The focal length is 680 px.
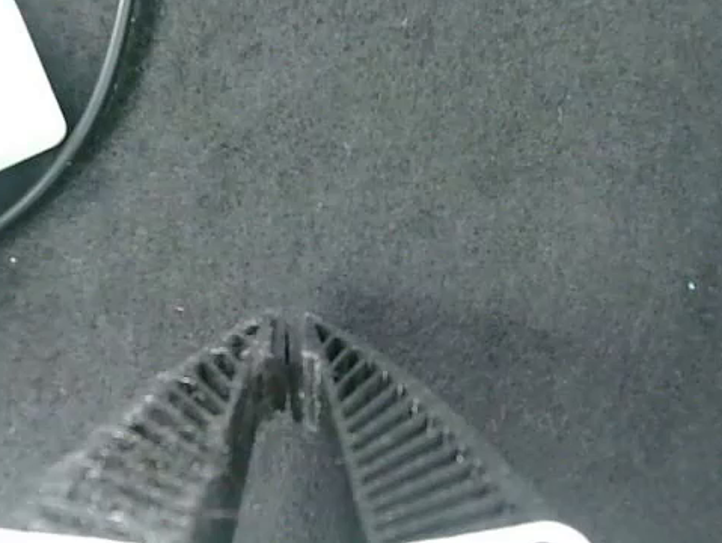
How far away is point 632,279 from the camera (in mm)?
141

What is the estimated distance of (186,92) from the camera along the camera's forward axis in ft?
0.459

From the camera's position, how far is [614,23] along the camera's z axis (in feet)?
0.472

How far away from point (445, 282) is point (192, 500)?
0.228ft

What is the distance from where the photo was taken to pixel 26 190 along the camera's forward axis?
137 mm

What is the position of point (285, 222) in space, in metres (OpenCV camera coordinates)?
(-0.015, -0.010, 0.139)

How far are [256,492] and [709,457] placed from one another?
3.48 inches

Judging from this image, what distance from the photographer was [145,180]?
138mm

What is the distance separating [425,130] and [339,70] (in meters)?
0.022

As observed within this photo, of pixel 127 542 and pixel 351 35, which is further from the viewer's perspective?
pixel 351 35

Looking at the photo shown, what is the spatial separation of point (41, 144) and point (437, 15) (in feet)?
0.279

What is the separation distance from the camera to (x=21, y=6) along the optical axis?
0.458 feet

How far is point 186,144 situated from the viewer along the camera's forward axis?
0.457ft

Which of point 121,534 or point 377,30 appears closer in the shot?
point 121,534

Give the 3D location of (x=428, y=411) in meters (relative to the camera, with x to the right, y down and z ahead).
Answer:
(0.010, 0.020, 0.102)

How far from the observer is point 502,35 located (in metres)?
0.143

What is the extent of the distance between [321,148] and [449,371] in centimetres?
5.2

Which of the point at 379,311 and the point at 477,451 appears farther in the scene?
the point at 379,311

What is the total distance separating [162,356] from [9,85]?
59mm

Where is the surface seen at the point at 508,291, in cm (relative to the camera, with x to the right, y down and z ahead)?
(3.0, 0.4, 14.0)

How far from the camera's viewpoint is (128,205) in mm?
138
